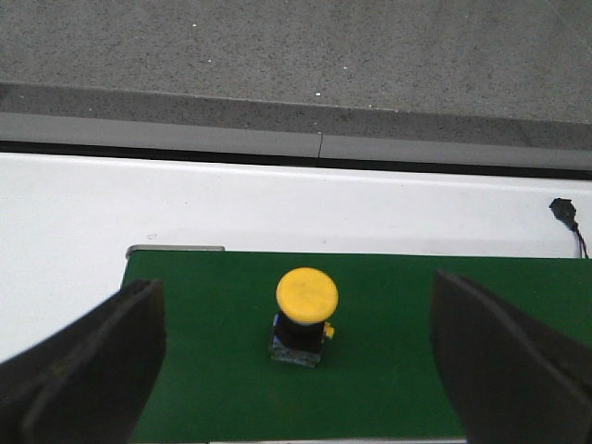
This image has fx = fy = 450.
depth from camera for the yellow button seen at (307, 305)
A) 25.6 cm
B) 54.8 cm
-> A
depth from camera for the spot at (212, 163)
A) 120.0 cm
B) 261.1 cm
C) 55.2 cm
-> C
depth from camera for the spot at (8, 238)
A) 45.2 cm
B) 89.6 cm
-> A
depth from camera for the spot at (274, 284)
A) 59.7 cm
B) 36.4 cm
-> B
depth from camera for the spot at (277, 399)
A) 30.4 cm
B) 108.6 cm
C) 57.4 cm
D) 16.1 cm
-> A
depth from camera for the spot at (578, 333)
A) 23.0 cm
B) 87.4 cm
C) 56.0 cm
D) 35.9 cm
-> D
